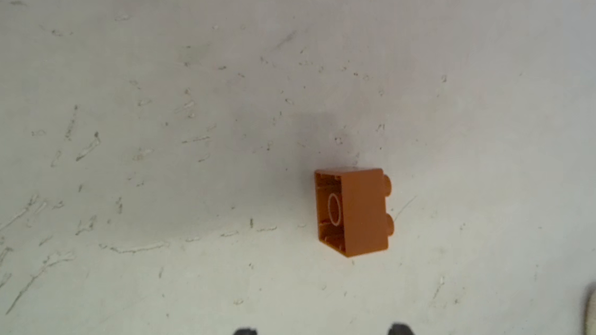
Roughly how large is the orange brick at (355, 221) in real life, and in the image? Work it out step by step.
Real size ≈ 3.2 cm
Edge pixels: (352, 169), (357, 255)
Size in the image = √((357 - 352)² + (255 - 169)²) = 86 px
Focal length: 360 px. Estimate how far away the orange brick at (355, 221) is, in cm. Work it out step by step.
Depth = focal length × real size / size in the image = 360 × 3.2 / 86 = 13.4 cm
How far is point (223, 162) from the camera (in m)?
0.155
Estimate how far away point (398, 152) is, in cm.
18.8
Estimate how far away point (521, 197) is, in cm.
21.8
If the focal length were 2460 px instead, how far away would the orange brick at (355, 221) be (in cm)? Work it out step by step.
Depth = focal length × real size / size in the image = 2460 × 3.2 / 86 = 91.5 cm
